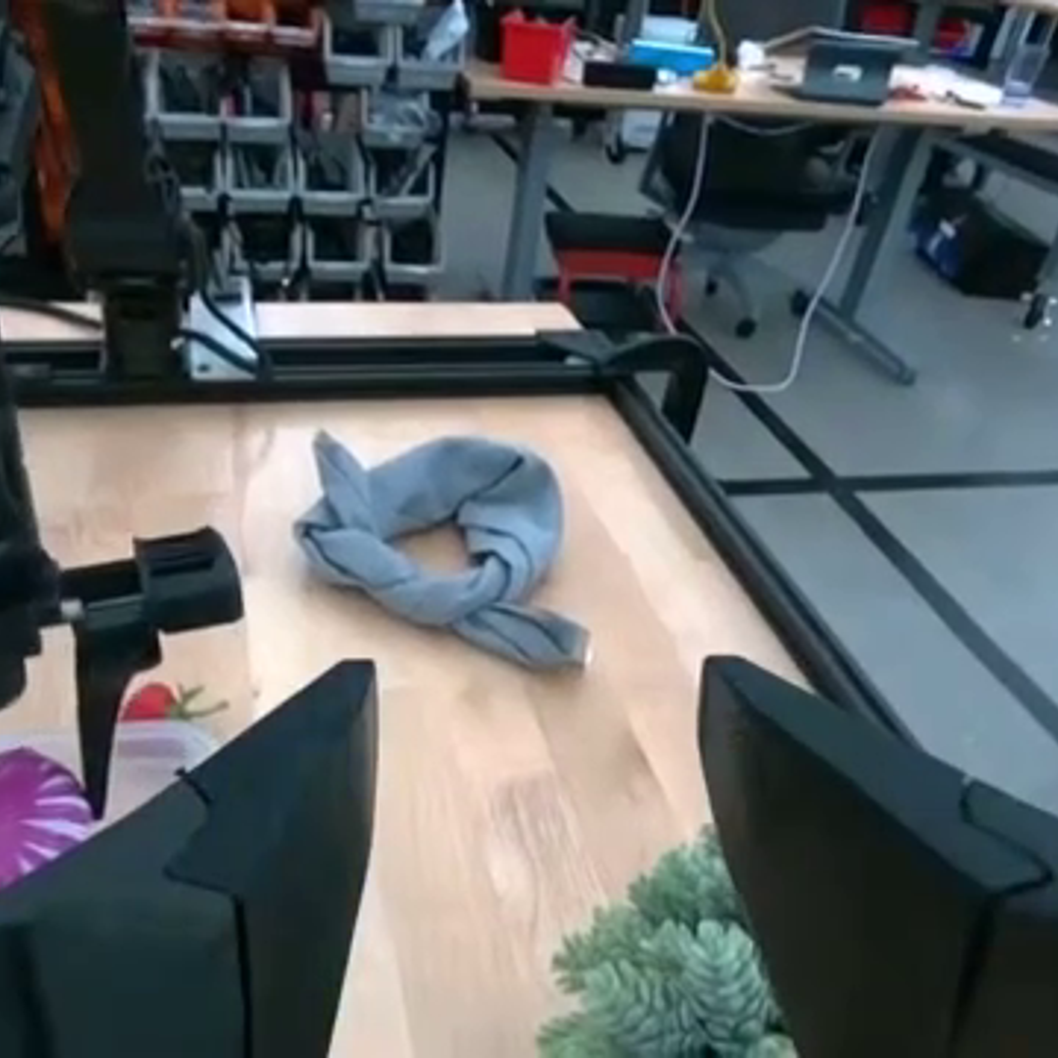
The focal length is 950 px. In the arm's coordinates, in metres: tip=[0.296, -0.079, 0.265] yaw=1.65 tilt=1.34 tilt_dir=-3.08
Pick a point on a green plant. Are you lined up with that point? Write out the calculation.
Green plant: pixel (659, 971)
Where the gripper would land, going straight down: below the picture
Offset right in the picture ≈ 0.058 m
Offset up in the picture ≈ 0.066 m
Picture right, in the arm's axes = (cos(yaw), sin(yaw)) = (cos(1.65), sin(1.65)) = (-0.079, 0.997)
Picture up, in the arm's axes = (-sin(yaw), cos(yaw)) = (-0.997, -0.079)
Move = offset right × picture right + offset up × picture up = 0.058 × (-0.079, 0.997) + 0.066 × (-0.997, -0.079) = (-0.070, 0.053) m
Goal = tip + move = (0.296, -0.079) + (-0.070, 0.053) = (0.226, -0.026) m
Distance to move = √((-0.070)² + 0.053²) = 0.088 m
Lined up (within 0.02 m)? 0.088 ≥ 0.02, so no
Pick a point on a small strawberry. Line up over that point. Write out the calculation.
Small strawberry: pixel (151, 703)
Where the gripper would land, going straight down: below the picture
Offset right in the picture ≈ -0.134 m
Offset up in the picture ≈ 0.252 m
Picture right, in the arm's axes = (cos(yaw), sin(yaw)) = (cos(1.65), sin(1.65)) = (-0.079, 0.997)
Picture up, in the arm's axes = (-sin(yaw), cos(yaw)) = (-0.997, -0.079)
Move = offset right × picture right + offset up × picture up = -0.134 × (-0.079, 0.997) + 0.252 × (-0.997, -0.079) = (-0.241, -0.154) m
Goal = tip + move = (0.296, -0.079) + (-0.241, -0.154) = (0.055, -0.233) m
Distance to move = √((-0.241)² + (-0.154)²) = 0.286 m
Lined up before the move (within 0.02 m)? 0.286 ≥ 0.02, so no
